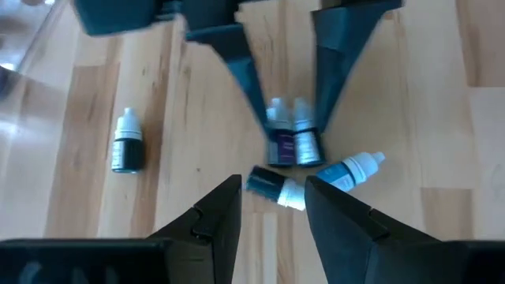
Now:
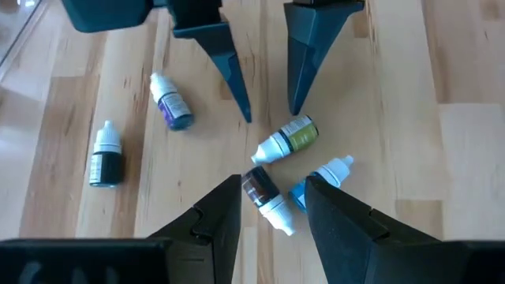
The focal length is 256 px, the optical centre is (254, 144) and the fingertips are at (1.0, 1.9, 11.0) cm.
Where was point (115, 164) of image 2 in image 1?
[136, 151]
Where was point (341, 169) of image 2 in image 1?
[369, 163]
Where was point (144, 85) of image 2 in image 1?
[163, 73]
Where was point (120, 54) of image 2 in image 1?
[138, 43]
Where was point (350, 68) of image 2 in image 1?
[375, 56]
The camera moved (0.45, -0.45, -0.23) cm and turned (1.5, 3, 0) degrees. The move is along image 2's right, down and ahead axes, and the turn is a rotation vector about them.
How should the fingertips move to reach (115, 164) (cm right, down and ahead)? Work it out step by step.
Same point in image 1: (136, 151)
Lens distortion: small
Corrected for the turn = (136, 151) rotated by (-1.5, -3, 0) degrees = (119, 158)
Parallax in y = 158 - 164 = -6 px, too small to triangulate
Estimated depth: about 18.3 cm
Right of the camera = (x - centre x) * depth / focal length = (115 - 254) * 18.3 / 256 = -9.9 cm
Down from the camera = (y - centre y) * depth / focal length = (164 - 144) * 18.3 / 256 = 1.4 cm
Offset = (right, down, depth) - fingertips = (-9.9, 1.4, 18.3) - (1.0, 1.9, 11.0) = (-10.9, -0.5, 7.3) cm
Between the fingers? no
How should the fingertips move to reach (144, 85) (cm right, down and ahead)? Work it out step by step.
Same point in image 1: (163, 73)
Lens distortion: small
Corrected for the turn = (163, 73) rotated by (-1.5, -3, 0) degrees = (148, 79)
Parallax in y = 79 - 85 = -6 px, too small to triangulate
Estimated depth: about 20.9 cm
Right of the camera = (x - centre x) * depth / focal length = (144 - 254) * 20.9 / 256 = -9.0 cm
Down from the camera = (y - centre y) * depth / focal length = (85 - 144) * 20.9 / 256 = -4.8 cm
Offset = (right, down, depth) - fingertips = (-9.0, -4.8, 20.9) - (1.0, 1.9, 11.0) = (-10.0, -6.7, 9.9) cm
Between the fingers? no
